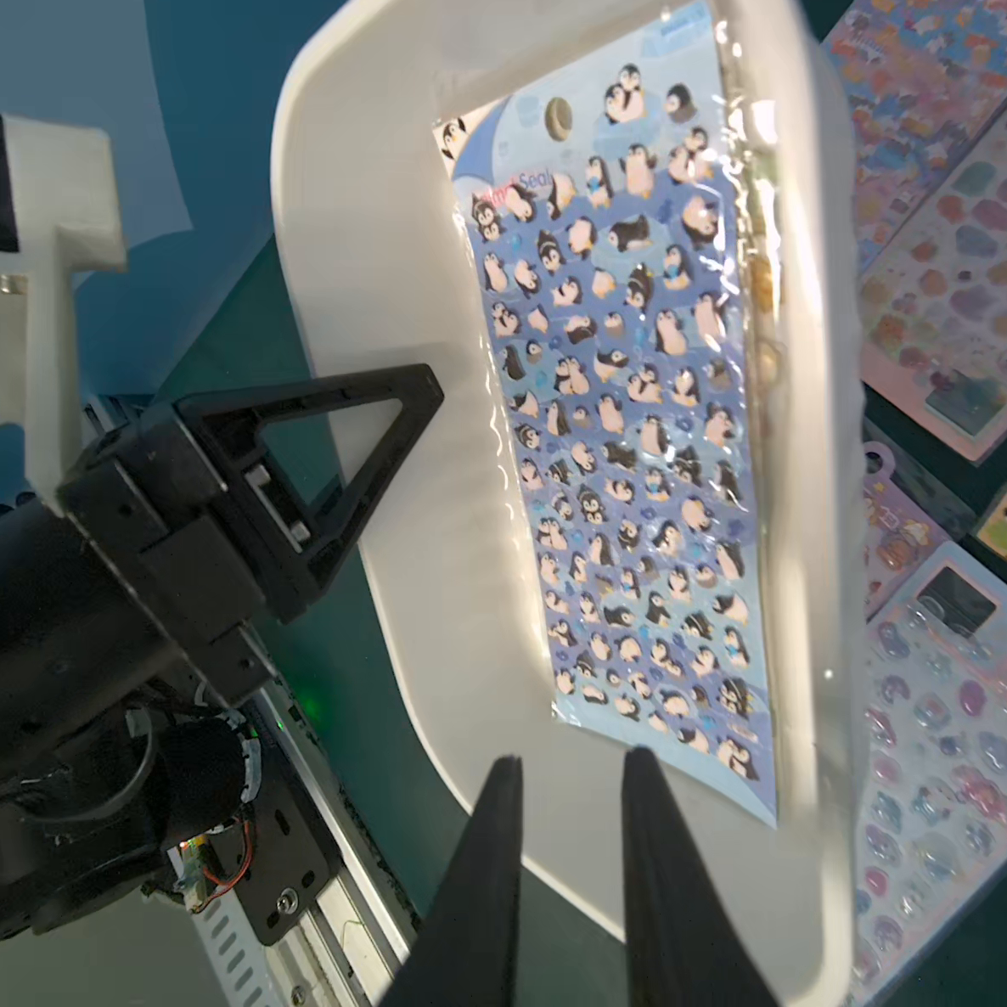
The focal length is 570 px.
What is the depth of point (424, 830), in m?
0.340
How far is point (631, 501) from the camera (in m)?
0.185
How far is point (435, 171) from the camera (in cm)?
18.3
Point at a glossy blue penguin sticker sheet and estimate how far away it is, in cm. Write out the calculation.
Position in the image: (593, 188)
Endpoints: (572, 63), (664, 760)
Size in the image = sqrt((664 - 572)^2 + (760 - 63)^2) = 703 px
True size ≈ 21.0 cm
Distance = focal length * true size / size in the image = 570 * 21.0 / 703 = 17.0 cm
